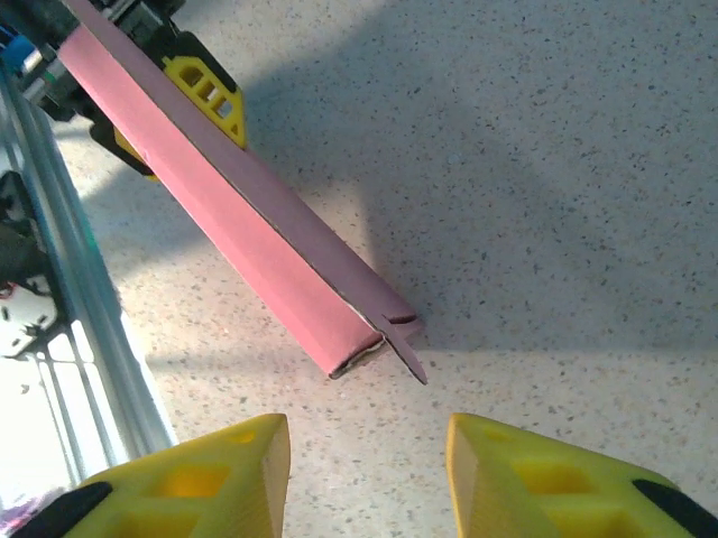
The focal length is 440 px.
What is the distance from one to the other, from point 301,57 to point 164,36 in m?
0.164

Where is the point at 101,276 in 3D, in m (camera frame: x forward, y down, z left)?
(0.389, 0.002, 0.231)

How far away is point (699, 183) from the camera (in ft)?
0.803

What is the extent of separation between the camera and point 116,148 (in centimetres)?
23.9

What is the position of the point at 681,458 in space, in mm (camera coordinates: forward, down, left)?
(219, 94, -162)

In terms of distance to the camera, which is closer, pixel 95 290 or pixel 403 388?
pixel 403 388

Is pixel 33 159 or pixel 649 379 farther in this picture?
pixel 33 159

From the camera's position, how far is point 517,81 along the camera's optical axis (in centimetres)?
29.7

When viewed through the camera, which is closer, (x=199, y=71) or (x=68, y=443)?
(x=199, y=71)

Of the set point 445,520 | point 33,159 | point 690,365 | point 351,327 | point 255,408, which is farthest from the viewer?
point 33,159

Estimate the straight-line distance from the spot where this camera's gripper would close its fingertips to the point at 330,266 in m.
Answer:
0.102

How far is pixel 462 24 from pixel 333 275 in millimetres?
251

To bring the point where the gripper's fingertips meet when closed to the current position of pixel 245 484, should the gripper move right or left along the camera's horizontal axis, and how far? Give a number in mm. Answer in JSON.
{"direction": "left", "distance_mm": 19}

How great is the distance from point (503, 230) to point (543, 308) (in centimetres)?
5.5

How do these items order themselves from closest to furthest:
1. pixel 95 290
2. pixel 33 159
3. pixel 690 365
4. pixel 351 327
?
1. pixel 351 327
2. pixel 690 365
3. pixel 95 290
4. pixel 33 159

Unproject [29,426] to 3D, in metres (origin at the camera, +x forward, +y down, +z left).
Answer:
(0.375, 0.132, 0.286)

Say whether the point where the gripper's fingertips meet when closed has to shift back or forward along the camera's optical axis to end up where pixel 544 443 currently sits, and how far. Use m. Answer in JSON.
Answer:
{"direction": "back", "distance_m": 0.018}

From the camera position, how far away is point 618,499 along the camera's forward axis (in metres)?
0.059

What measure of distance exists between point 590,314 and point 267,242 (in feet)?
0.619

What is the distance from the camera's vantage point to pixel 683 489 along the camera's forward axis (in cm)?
21.6

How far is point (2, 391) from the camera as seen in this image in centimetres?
39.4

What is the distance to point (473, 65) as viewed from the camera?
311 millimetres

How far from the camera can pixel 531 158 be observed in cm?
28.1

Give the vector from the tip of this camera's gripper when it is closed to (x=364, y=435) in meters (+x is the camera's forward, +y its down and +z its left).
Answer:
(0.183, 0.068, -0.001)

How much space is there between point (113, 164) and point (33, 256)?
0.373ft

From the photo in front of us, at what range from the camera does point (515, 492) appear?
0.061 metres

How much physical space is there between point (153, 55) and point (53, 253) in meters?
0.286
